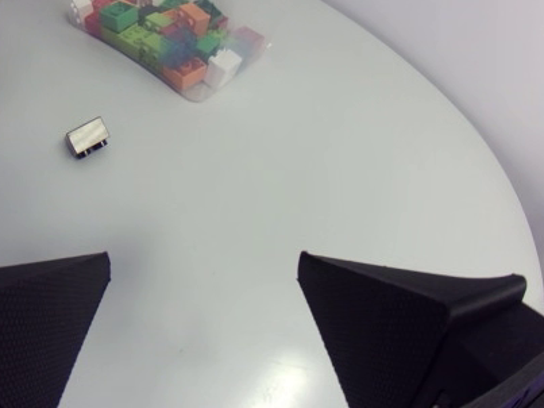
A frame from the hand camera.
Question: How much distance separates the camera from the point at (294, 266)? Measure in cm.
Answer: About 25.7 cm.

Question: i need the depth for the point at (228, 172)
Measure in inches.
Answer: About 10.7 in.

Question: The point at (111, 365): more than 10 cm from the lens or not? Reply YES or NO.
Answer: YES.

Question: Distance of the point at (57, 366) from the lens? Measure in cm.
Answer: About 5.7 cm.

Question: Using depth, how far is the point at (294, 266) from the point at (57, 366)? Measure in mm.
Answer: About 213 mm.

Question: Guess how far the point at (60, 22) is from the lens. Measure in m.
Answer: About 0.275 m.

